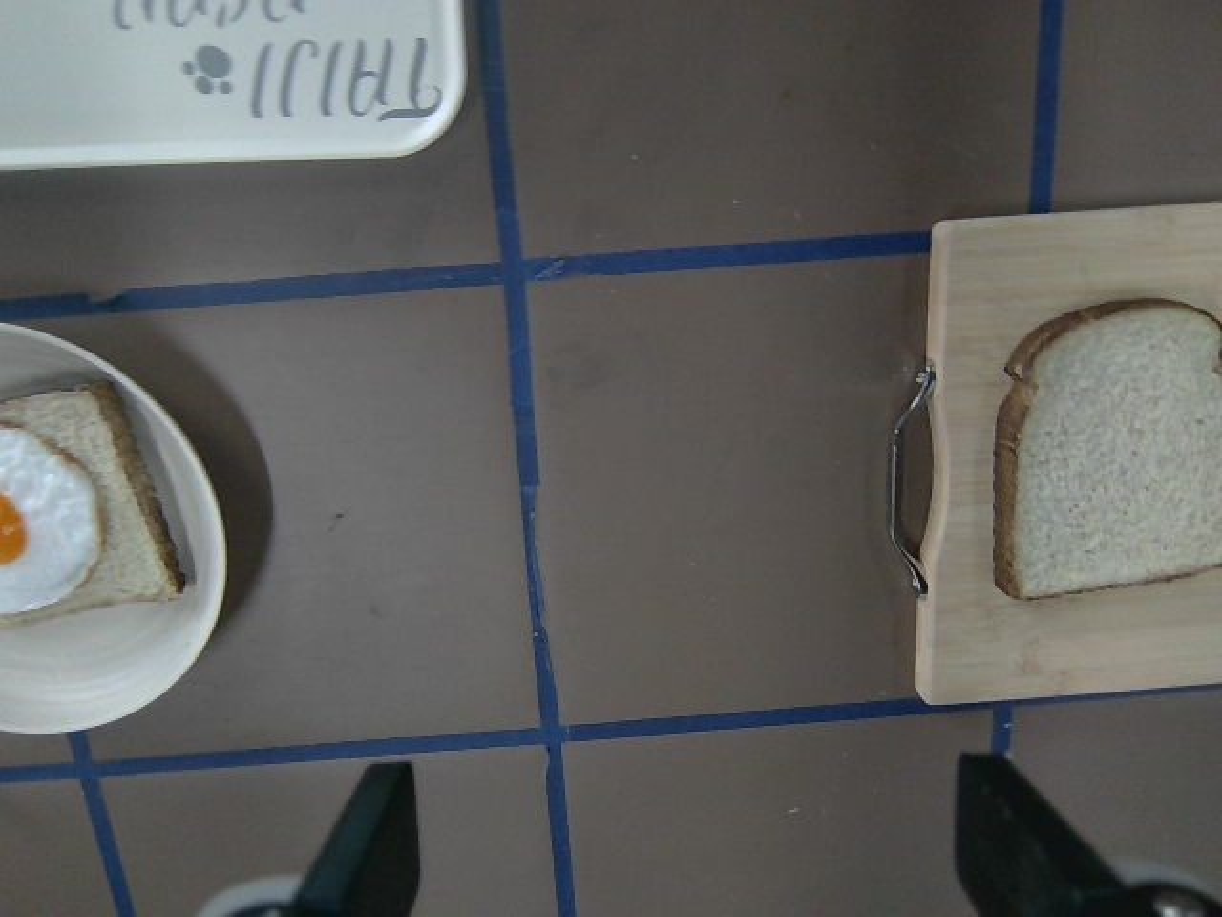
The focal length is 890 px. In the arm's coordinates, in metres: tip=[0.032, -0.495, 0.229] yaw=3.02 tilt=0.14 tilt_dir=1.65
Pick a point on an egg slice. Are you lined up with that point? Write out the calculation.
Egg slice: pixel (48, 497)
Spot straight below the gripper: (624, 439)
Error right in the picture: about -0.258 m
Error up in the picture: about -0.013 m
Picture right, in the arm's axes = (cos(yaw), sin(yaw)) = (cos(3.02), sin(3.02)) = (-0.993, 0.121)
Picture up, in the arm's axes = (-sin(yaw), cos(yaw)) = (-0.121, -0.993)
Move = error right * picture right + error up * picture up = -0.258 * (-0.993, 0.121) + (-0.013) * (-0.121, -0.993) = (0.258, -0.018) m
Goal = tip + move = (0.032, -0.495) + (0.258, -0.018) = (0.290, -0.513) m
Length of the move = sqrt(0.258^2 + (-0.018)^2) = 0.259 m
Lined up (within 0.02 m)? 0.259 >= 0.02, so no
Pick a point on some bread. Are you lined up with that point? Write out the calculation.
Bread: pixel (1110, 419)
Spot straight below the gripper: (624, 439)
Error right in the picture: about 0.215 m
Error up in the picture: about 0.009 m
Picture right, in the arm's axes = (cos(yaw), sin(yaw)) = (cos(3.02), sin(3.02)) = (-0.993, 0.121)
Picture up, in the arm's axes = (-sin(yaw), cos(yaw)) = (-0.121, -0.993)
Move = error right * picture right + error up * picture up = 0.215 * (-0.993, 0.121) + 0.009 * (-0.121, -0.993) = (-0.215, 0.017) m
Goal = tip + move = (0.032, -0.495) + (-0.215, 0.017) = (-0.183, -0.478) m
Length of the move = sqrt((-0.215)^2 + 0.017^2) = 0.216 m
Lined up (within 0.02 m)? 0.216 >= 0.02, so no
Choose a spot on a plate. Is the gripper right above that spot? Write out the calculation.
Plate: pixel (79, 669)
Spot straight below the gripper: (624, 439)
Error right in the picture: about -0.275 m
Error up in the picture: about -0.110 m
Picture right, in the arm's axes = (cos(yaw), sin(yaw)) = (cos(3.02), sin(3.02)) = (-0.993, 0.121)
Picture up, in the arm's axes = (-sin(yaw), cos(yaw)) = (-0.121, -0.993)
Move = error right * picture right + error up * picture up = -0.275 * (-0.993, 0.121) + (-0.110) * (-0.121, -0.993) = (0.286, 0.076) m
Goal = tip + move = (0.032, -0.495) + (0.286, 0.076) = (0.318, -0.419) m
Length of the move = sqrt(0.286^2 + 0.076^2) = 0.296 m
Lined up (within 0.02 m)? 0.296 >= 0.02, so no
